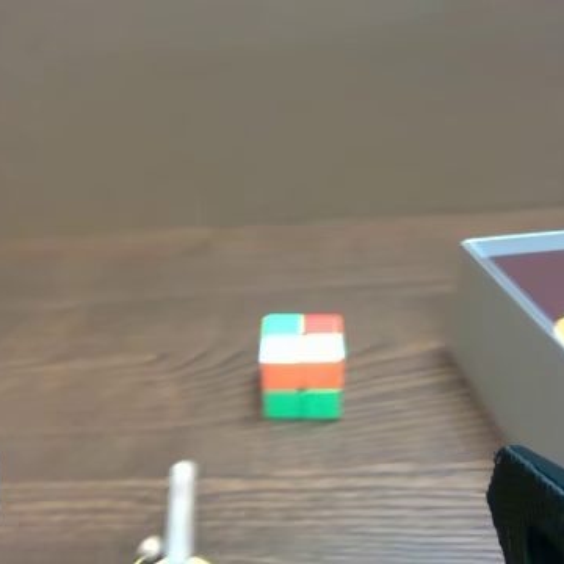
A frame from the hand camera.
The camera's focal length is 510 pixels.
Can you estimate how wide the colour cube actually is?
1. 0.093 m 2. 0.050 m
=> 2. 0.050 m
